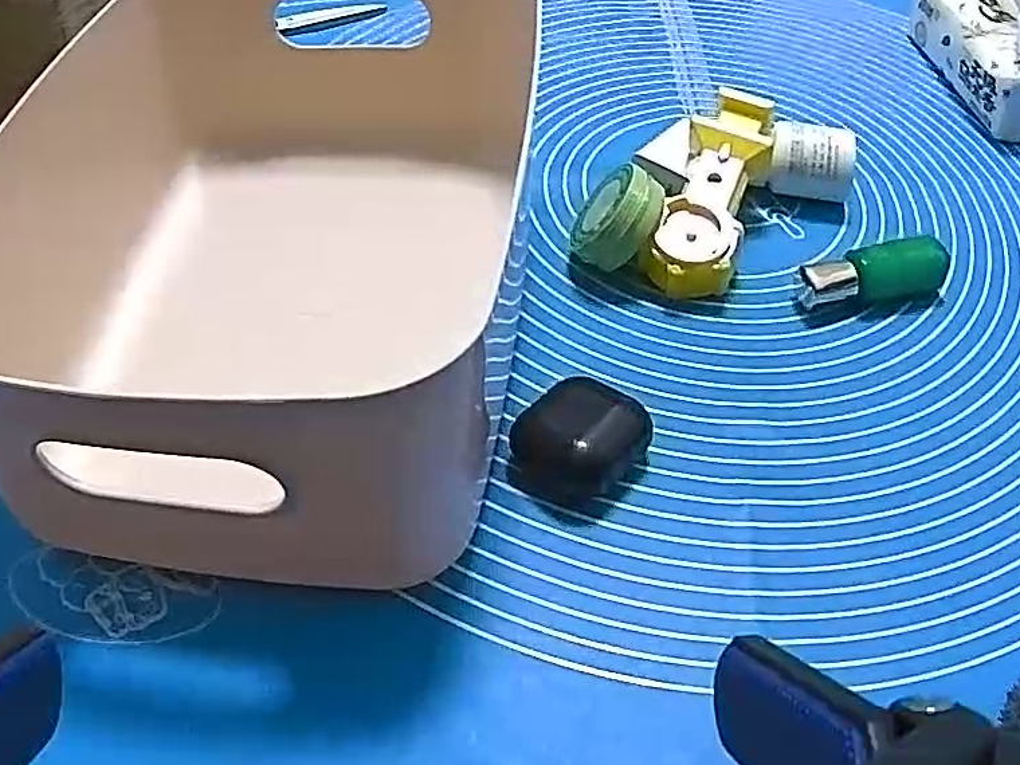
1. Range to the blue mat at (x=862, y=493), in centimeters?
I'd estimate 35.2 centimeters.
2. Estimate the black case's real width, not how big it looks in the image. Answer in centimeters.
4.6 centimeters
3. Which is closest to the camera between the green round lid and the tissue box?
The nearer one is the green round lid.
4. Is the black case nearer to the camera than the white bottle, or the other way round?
The black case is closer to the camera.
